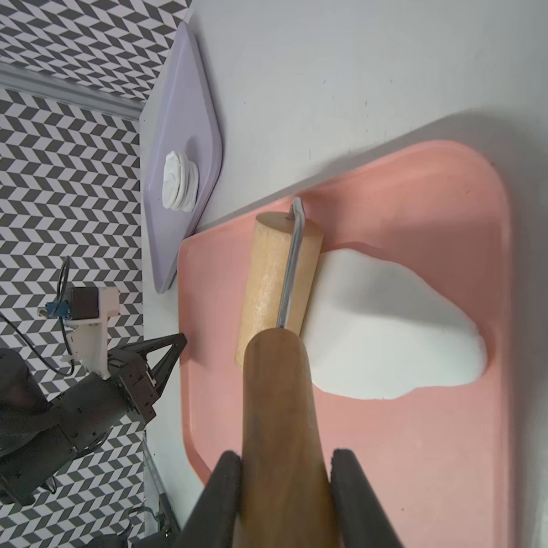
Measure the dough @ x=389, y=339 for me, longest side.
9.5cm
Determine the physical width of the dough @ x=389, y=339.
6.2cm
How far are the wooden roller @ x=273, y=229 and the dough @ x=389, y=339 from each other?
7.9cm
